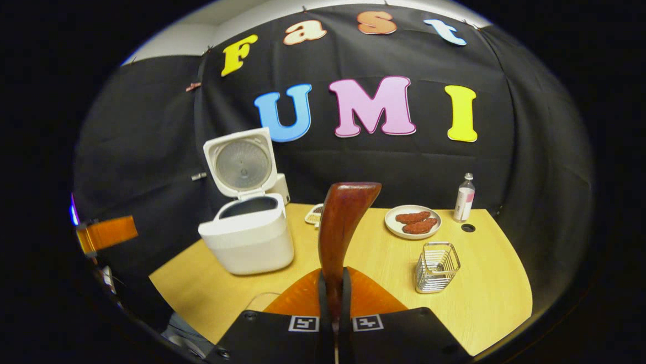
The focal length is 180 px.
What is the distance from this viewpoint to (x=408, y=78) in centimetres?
59.1

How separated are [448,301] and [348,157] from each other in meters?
0.732

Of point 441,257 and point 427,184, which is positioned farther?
point 427,184

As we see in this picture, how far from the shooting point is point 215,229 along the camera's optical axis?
34.4 centimetres

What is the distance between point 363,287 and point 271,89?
95.3 centimetres

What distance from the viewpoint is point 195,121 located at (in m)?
0.790

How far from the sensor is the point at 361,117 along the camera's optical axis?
0.720 m

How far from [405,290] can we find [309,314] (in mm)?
363

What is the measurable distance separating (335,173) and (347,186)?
29.62 inches

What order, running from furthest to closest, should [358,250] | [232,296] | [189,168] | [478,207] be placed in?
[189,168]
[478,207]
[358,250]
[232,296]

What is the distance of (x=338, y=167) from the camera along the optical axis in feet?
2.721

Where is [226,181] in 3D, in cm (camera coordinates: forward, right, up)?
(57.3, -34.8, 0.5)

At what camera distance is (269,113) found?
0.809 m

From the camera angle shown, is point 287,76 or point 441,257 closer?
point 441,257

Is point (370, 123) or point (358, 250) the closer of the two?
point (358, 250)

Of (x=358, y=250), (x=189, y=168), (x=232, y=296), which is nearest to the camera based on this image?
(x=232, y=296)

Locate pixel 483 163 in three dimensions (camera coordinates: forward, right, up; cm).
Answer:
(59.6, 78.4, 11.9)

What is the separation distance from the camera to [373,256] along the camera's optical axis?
0.440m

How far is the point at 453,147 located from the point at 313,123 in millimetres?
666

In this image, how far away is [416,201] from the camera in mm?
767

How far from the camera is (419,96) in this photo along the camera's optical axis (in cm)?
61.0

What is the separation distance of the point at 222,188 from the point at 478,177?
113.2 centimetres

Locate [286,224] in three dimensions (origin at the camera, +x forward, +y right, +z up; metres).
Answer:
(0.427, -0.093, -0.120)
